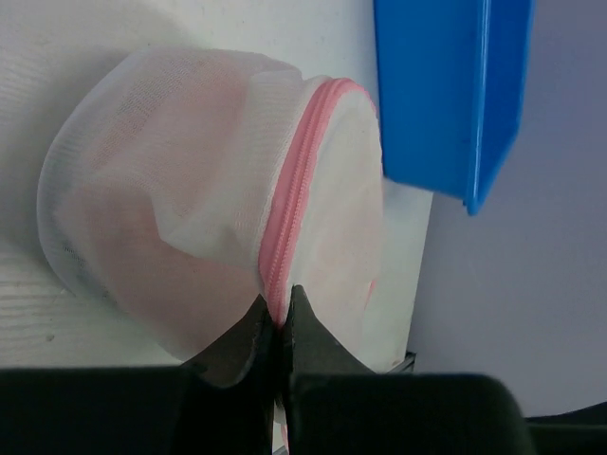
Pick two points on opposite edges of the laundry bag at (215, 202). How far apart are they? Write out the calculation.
Physical size: about 17.4 cm
Edge pixels: (38, 202), (381, 202)
Apparent size = 381 - 38 = 343 px
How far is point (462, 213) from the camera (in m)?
0.750
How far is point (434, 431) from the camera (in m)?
0.031
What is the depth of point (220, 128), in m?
0.139
